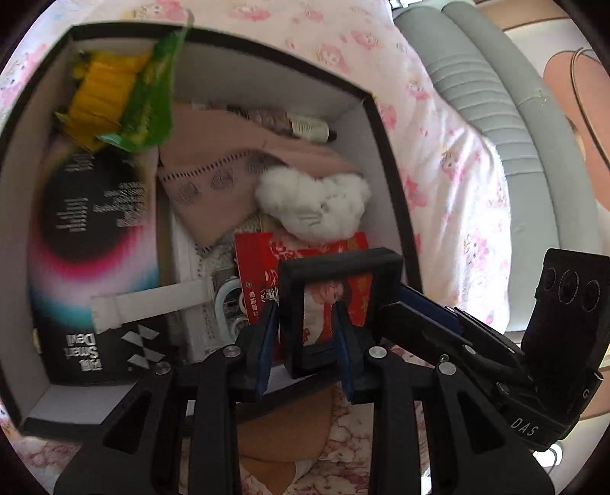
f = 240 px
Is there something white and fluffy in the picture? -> Yes, there is a white fluffy item lying among the other things.
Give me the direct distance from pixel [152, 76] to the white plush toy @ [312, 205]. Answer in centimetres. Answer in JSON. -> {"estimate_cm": 14.1}
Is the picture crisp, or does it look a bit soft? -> It looks a bit soft, with fine details and small print blurred.
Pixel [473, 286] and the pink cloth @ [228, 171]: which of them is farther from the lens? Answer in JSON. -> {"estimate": "pixel [473, 286]"}
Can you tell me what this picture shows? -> A black gripper holds a black rectangular frame-like object over an open box with a pale interior and dark rim, which contains a pink cloth, a fluffy white item, a red packet, yellow and green wrappers and a dark printed package, all on pink-patterned fabric.
